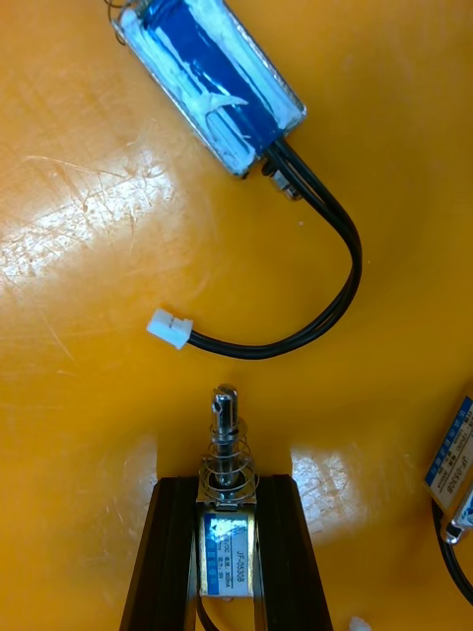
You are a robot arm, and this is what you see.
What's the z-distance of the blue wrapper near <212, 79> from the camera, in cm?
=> Approx. 6cm.
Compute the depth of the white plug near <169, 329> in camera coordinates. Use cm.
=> Approx. 8cm.
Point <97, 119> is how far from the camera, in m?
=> Approx. 0.07m.
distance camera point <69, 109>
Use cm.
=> Approx. 7cm.
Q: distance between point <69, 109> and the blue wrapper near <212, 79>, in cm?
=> Approx. 3cm.
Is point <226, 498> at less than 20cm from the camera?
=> Yes.
